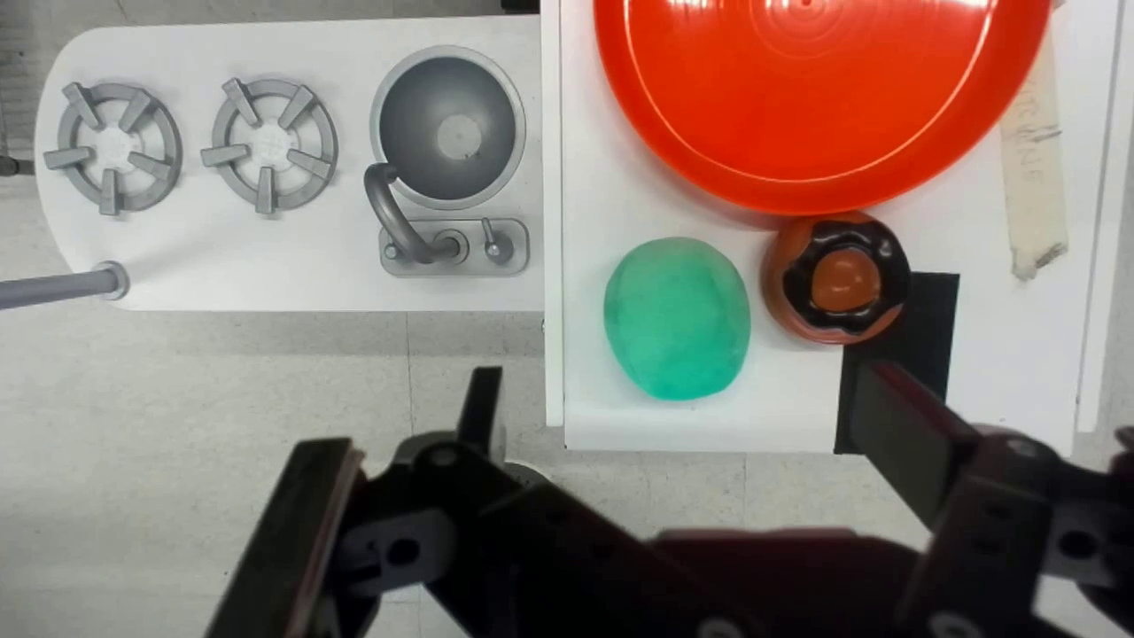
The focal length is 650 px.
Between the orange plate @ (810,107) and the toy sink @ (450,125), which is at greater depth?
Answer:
toy sink
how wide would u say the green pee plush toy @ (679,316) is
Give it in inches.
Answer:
2.3
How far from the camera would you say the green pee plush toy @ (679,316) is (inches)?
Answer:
10.1
